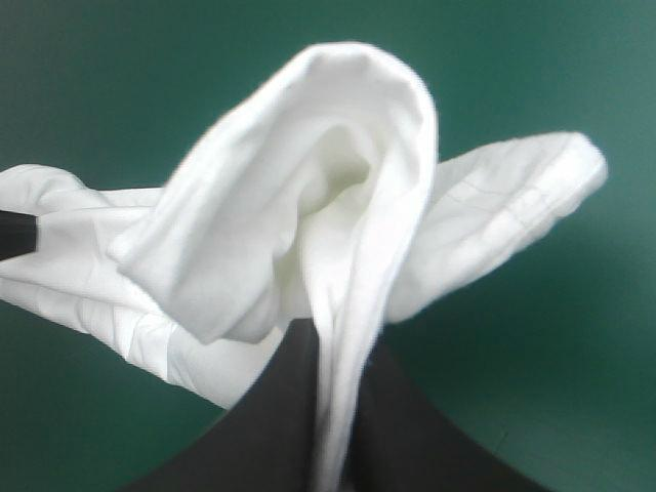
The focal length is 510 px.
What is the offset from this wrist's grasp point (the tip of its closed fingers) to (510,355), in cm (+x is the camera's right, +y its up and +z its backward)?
(8.1, -2.8, -10.7)

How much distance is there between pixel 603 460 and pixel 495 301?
74 millimetres

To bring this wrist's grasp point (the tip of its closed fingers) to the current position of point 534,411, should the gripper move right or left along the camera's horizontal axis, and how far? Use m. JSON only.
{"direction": "right", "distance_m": 0.088}

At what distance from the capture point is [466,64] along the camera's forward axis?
26.5cm

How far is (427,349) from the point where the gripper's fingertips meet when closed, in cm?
14.1

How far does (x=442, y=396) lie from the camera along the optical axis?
0.244 m

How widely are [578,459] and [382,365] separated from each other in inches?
6.38

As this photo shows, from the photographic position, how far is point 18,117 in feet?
1.759

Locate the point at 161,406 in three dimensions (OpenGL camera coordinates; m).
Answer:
(-0.112, -0.124, -0.344)

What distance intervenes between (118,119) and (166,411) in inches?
9.44

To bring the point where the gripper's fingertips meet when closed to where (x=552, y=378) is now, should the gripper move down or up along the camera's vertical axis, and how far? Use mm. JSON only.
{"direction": "down", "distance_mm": 35}

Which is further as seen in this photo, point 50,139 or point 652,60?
point 50,139

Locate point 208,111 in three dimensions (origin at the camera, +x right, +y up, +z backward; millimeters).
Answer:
(-86, 80, -368)

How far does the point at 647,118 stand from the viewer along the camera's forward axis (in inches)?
8.44

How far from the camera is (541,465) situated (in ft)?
0.706

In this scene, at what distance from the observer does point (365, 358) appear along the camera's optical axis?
9.7cm

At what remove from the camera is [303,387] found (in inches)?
3.40

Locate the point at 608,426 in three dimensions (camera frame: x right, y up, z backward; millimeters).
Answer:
(112, -82, -204)

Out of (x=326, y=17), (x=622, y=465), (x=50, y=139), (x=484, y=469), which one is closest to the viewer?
(x=484, y=469)

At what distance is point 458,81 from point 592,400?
0.532 ft

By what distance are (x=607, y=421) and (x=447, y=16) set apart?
20.8 cm

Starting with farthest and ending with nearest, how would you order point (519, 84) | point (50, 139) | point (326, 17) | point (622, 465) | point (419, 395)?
point (50, 139)
point (326, 17)
point (519, 84)
point (622, 465)
point (419, 395)

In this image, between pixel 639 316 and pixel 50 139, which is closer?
pixel 639 316

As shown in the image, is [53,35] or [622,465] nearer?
[622,465]

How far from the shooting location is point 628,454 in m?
0.199

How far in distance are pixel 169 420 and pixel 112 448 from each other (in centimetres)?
6.3

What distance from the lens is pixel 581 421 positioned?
0.210m
